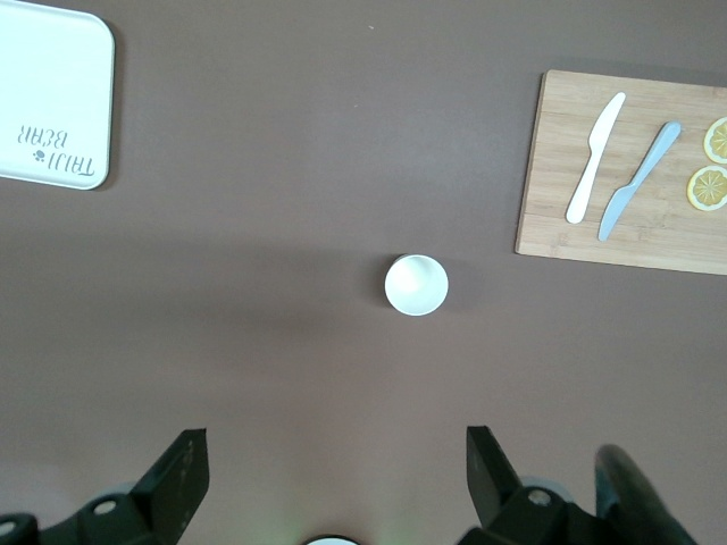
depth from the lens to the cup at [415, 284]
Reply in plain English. From the lens, the cup at [415, 284] is about 543 millimeters away.
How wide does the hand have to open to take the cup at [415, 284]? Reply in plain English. The span of the cup at [415, 284] from edge to edge is 76 millimeters.
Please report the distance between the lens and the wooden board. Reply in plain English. From the lens, the wooden board is about 592 millimeters away.
